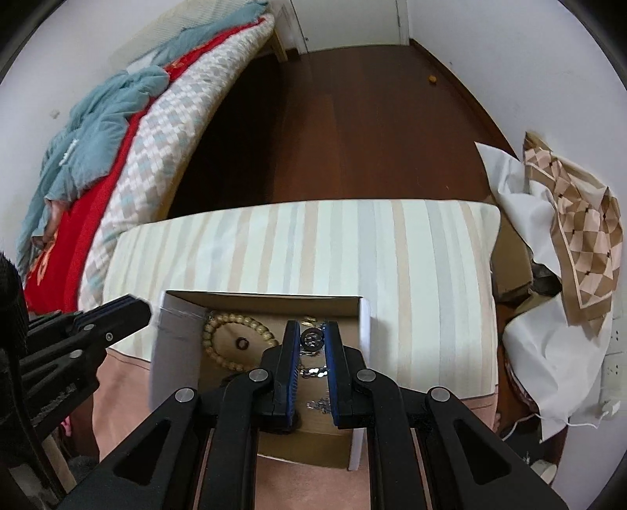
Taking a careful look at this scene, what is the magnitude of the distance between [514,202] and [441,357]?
1.635 ft

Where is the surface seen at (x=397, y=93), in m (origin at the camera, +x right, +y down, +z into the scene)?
(0.448, -0.903, 0.961)

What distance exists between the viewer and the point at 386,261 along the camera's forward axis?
226mm

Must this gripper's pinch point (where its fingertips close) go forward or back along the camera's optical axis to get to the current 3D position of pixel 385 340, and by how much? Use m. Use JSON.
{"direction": "forward", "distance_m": 0.072}

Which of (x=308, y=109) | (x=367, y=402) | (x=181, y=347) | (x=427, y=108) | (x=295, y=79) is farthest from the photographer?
(x=295, y=79)

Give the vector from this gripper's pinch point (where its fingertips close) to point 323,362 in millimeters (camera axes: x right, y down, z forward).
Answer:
(9, 49, 75)

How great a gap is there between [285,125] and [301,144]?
0.624 feet

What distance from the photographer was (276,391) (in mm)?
72

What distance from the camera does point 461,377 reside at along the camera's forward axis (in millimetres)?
171

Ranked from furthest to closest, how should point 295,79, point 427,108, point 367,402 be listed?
point 295,79
point 427,108
point 367,402

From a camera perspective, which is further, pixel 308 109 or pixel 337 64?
pixel 337 64

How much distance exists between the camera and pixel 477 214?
0.225 m

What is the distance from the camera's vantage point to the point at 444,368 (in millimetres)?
178

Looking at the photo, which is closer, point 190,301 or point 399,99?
point 190,301

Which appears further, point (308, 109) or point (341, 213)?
point (308, 109)

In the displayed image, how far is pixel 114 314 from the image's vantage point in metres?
0.110

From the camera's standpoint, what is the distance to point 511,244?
1.451 ft

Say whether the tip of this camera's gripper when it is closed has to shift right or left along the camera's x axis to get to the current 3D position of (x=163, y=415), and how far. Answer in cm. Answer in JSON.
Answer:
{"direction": "left", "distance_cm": 4.5}

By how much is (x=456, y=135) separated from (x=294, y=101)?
0.846m

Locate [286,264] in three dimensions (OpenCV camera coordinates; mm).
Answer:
(-26, -2, 249)

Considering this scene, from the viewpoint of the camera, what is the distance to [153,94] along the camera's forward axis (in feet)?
1.609

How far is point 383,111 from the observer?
920mm

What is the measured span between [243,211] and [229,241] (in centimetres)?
4.3

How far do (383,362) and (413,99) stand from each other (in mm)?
1264

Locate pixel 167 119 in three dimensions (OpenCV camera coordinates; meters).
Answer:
(-0.371, -0.378, 0.455)

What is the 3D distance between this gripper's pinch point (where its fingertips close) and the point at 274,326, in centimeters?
10.6

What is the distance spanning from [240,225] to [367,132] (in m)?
0.859
